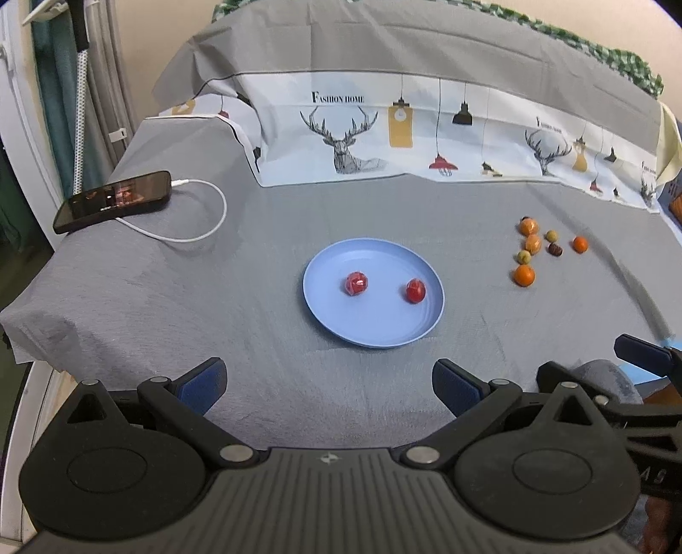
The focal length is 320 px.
(1) Where along the depth axis is the spot at pixel [310, 347], counting from the camera? Use m.
Solution: 0.385 m
(2) The spot at pixel [554, 238] nearer to the lens than the spot at pixel [110, 115]? Yes or no?
Solution: Yes
(3) In this image, is the spot at pixel [506, 220] over 0.9 m away from the camera? Yes or no?
Solution: No
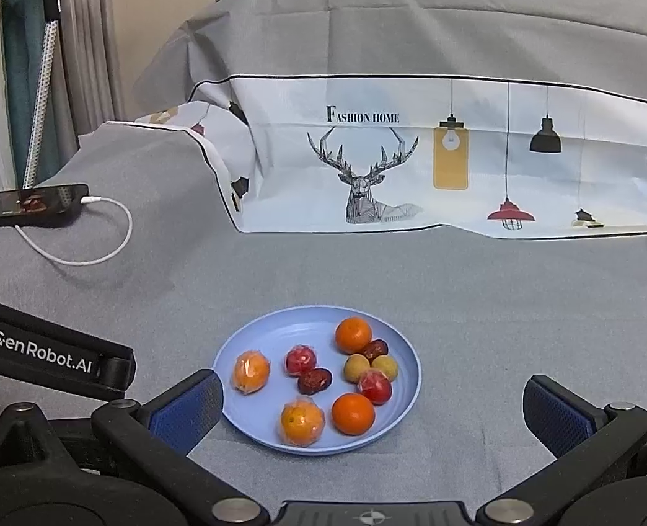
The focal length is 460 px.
(4) Where along the depth axis is the spot at pixel [467, 30], counting from the camera? Use m.
Solution: 0.686 m
(5) The spot at pixel [25, 440] nearer to the lens than the spot at pixel [403, 99]? Yes or no?
Solution: Yes
(6) In this image, is the spot at pixel [253, 433] over 0.8 m away from the camera? Yes or no?
Solution: No
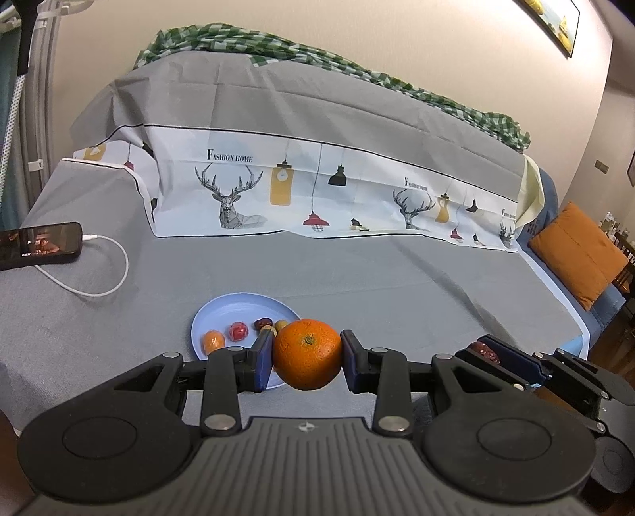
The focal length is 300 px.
(7) Where along the depth axis is the spot at pixel [174, 343], counting from the camera? Use m.
Solution: 0.411 m
(8) The spot at pixel [365, 113] nearer to the lens than the spot at pixel [439, 155]? Yes or no?
Solution: Yes
(9) In this image, is the spot at pixel [460, 228] over 2 m away from the camera? Yes or no?
Solution: No
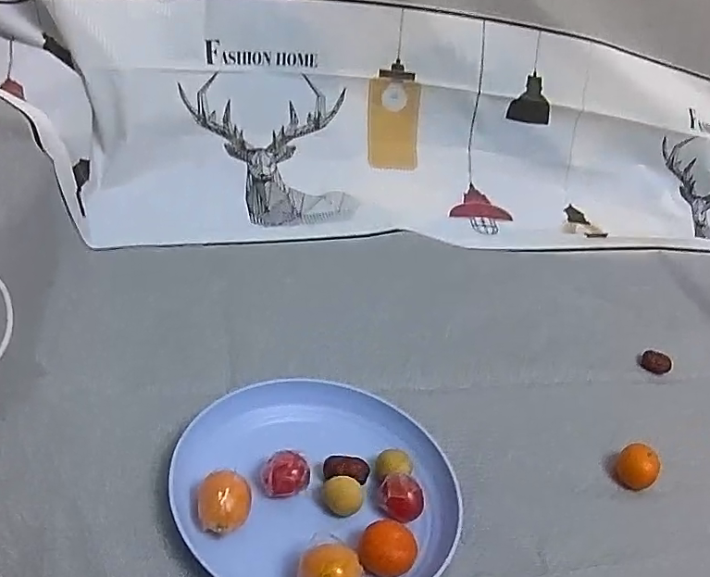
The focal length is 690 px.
(10) Where along the depth axis is the spot at pixel [342, 354], counting from the camera? Use m.
Solution: 0.582 m
(11) The spot at pixel [592, 44] nearer to the lens than the spot at pixel [359, 336]? Yes or no?
Solution: No
(12) In this image, is the spot at pixel [496, 383] over 0.4 m away from the camera? Yes or no?
Solution: Yes
